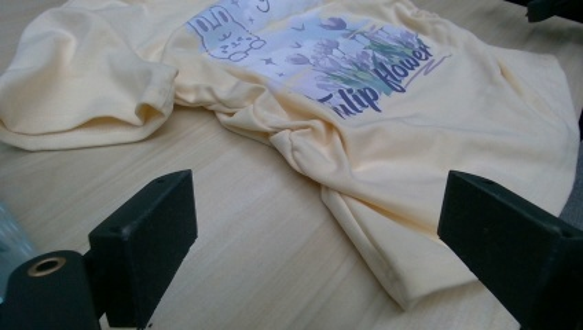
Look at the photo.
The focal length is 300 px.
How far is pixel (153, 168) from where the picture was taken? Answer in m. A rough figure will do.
I'd say 0.19 meters.
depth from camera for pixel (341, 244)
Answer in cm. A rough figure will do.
About 17 centimeters.
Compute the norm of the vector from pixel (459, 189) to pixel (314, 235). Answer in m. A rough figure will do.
About 0.10 meters.
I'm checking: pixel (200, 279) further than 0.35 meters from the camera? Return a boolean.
false
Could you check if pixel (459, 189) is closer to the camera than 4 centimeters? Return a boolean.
false
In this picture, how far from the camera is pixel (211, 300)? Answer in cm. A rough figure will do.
Roughly 14 centimeters.
